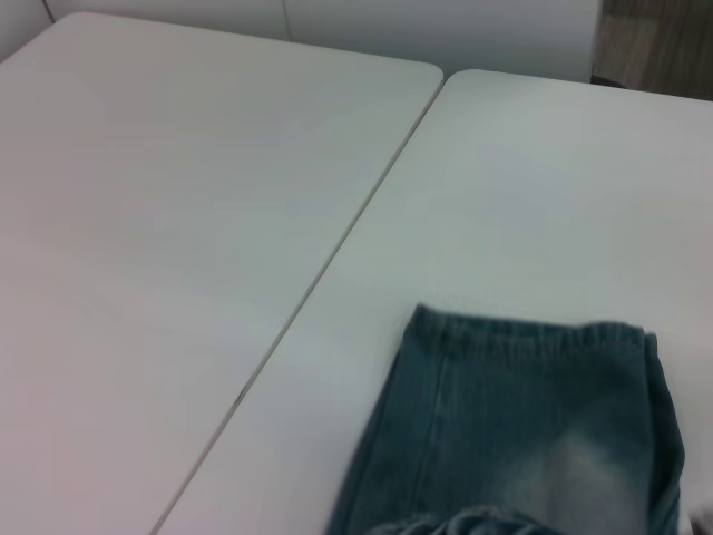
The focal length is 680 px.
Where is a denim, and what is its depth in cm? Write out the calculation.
Position in the image: (546, 422)
Edge pixels: (370, 420), (675, 420)
Span in pixels = 675 − 370 = 305 px
True span ≈ 20.5 cm
Distance from the camera = focal length × true span ÷ span in pixels = 680 × 20.5 ÷ 305 = 45.7 cm
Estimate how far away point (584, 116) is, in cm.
68.0
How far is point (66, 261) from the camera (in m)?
0.640
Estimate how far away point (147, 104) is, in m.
0.797
